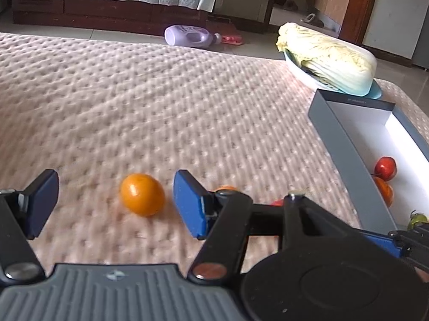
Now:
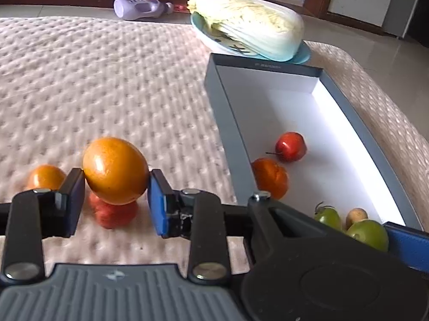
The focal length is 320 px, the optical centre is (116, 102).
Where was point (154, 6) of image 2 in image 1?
[204, 36]
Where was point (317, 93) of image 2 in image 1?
[389, 125]
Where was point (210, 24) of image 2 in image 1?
[300, 61]
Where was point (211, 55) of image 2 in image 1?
[318, 91]
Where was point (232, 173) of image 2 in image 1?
[350, 191]
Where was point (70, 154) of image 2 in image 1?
[227, 177]
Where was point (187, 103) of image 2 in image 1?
[301, 133]
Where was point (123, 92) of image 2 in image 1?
[249, 121]
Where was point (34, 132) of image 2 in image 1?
[188, 156]
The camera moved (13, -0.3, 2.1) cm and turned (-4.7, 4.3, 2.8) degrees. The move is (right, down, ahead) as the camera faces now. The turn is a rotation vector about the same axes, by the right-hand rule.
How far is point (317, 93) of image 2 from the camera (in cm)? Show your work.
Same point in image 1: (389, 125)
Lens distortion: too large to triangulate
Estimated depth ~ 37.8 cm
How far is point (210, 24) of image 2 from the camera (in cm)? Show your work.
Same point in image 1: (300, 61)
Lens distortion: too large to triangulate
Estimated depth ~ 48.7 cm
